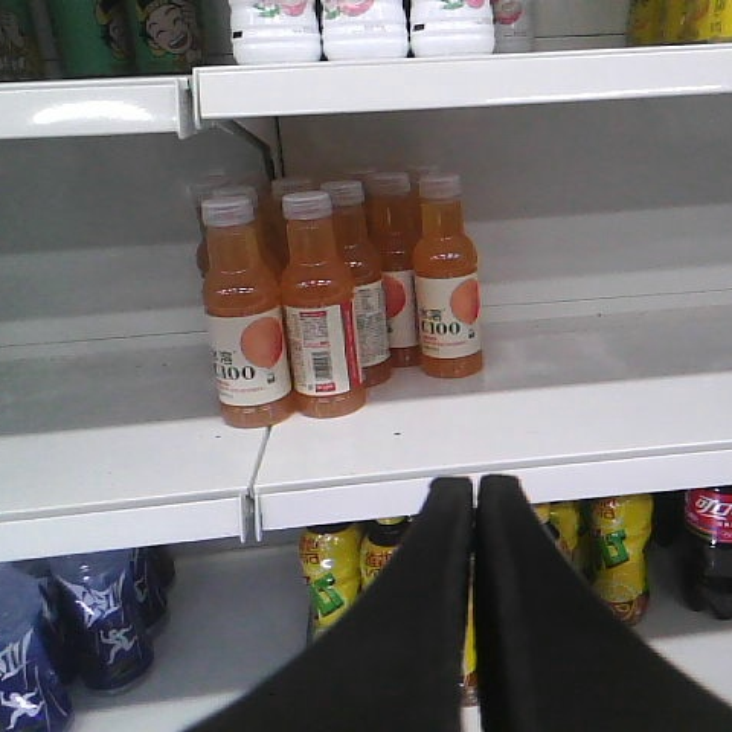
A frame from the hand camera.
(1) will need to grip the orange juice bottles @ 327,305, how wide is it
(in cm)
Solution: About 5.9cm across.
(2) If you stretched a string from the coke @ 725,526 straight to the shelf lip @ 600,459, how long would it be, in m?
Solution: About 0.276m, straight-line.
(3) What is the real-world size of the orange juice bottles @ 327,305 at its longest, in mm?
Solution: Somewhere around 199mm.
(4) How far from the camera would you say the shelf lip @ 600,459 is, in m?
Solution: Roughly 0.601m from the viewpoint.
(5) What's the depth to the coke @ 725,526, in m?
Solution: Roughly 0.798m.
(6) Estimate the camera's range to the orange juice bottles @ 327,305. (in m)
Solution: About 0.650m from the camera.
